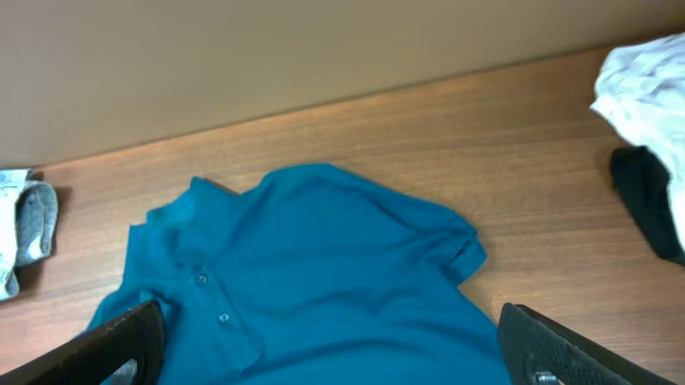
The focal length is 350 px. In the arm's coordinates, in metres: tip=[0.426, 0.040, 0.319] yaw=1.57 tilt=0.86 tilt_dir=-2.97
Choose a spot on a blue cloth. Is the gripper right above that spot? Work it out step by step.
Blue cloth: at (303, 272)
Spot straight below the gripper: (395, 338)
Gap right in the image ~ -0.110 m
Gap up in the image ~ 0.077 m
Image right, in the arm's axes = (cos(yaw), sin(yaw)) = (cos(1.57), sin(1.57)) = (0.001, 1.000)
Image up, in the arm's axes = (-sin(yaw), cos(yaw)) = (-1.000, 0.001)
Move = gap right * image right + gap up * image up = -0.110 * (0.001, 1.000) + 0.077 * (-1.000, 0.001) = (-0.077, -0.110) m
New position = tip + move = (0.426, 0.040) + (-0.077, -0.110) = (0.349, -0.070) m
Length of the move = sqrt((-0.077)**2 + (-0.110)**2) = 0.134 m
Lined up (within 0.02 m)? 0.134 >= 0.02, so no
